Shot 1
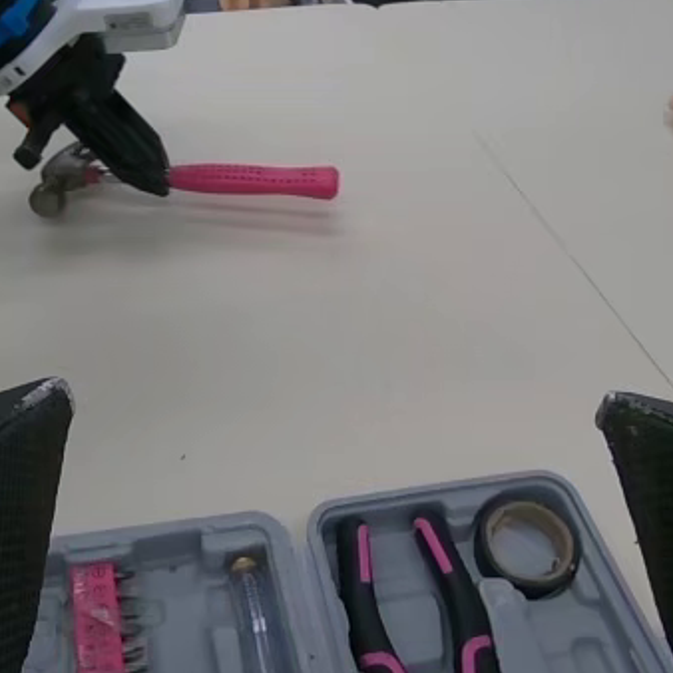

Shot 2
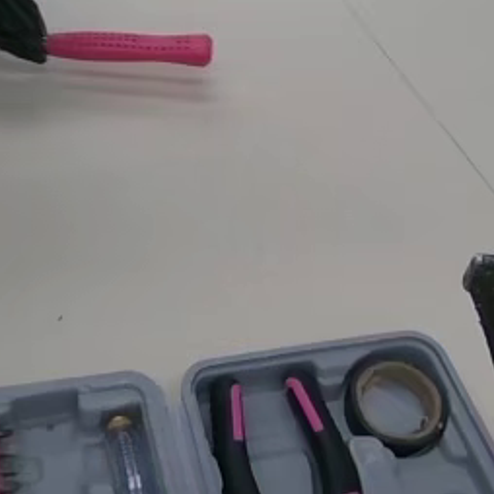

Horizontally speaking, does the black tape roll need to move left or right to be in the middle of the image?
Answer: Left
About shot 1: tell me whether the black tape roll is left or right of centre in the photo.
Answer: Right
